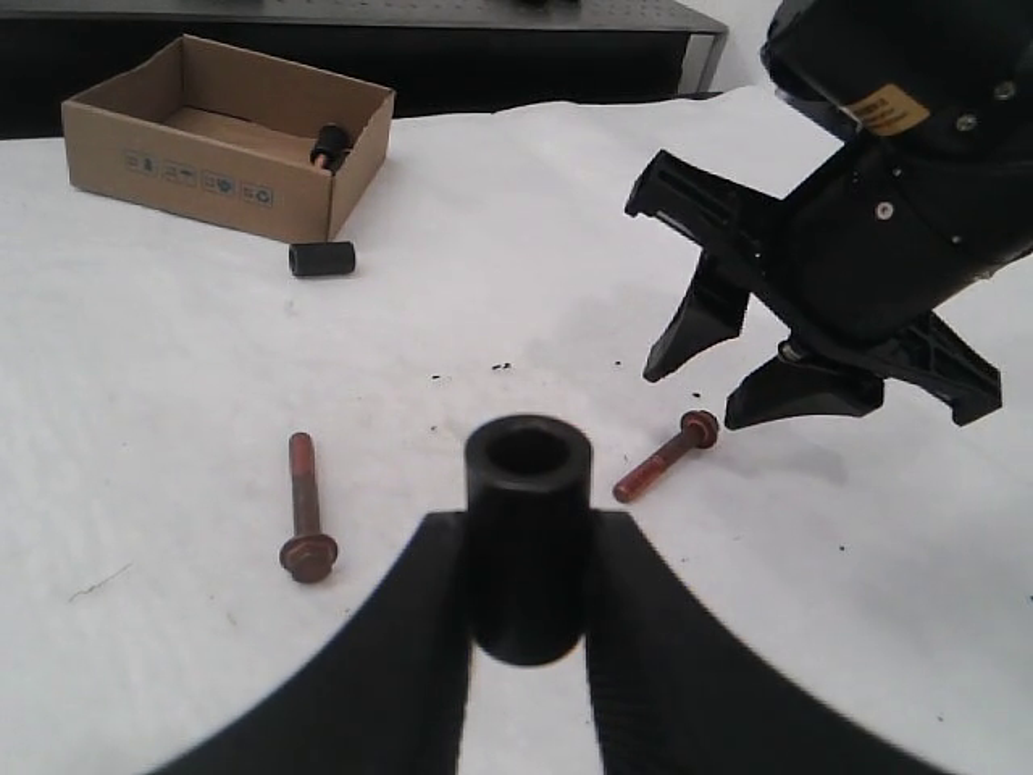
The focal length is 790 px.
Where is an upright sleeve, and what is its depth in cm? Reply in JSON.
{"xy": [530, 485], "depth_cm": 10.2}
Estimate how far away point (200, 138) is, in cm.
41.8
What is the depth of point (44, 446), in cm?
30.1
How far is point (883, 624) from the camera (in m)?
0.319
